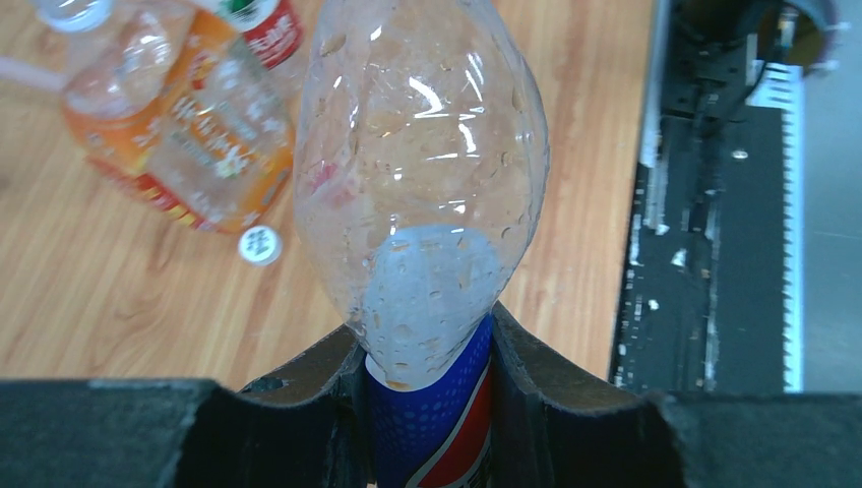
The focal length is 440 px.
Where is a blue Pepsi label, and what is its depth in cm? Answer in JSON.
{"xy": [429, 421], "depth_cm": 8.7}
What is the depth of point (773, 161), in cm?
35.9
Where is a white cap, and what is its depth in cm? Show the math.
Pixel: (258, 246)
Edge pixels: (245, 231), (274, 260)
Size in pixels = √((274 − 245)² + (260 − 231)²) = 41 px
Real size ≈ 3.2 cm
Depth = focal length × real size ÷ size in pixels = 440 × 3.2 ÷ 41 = 34.3 cm
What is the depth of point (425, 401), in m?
0.085
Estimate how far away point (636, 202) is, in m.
0.356
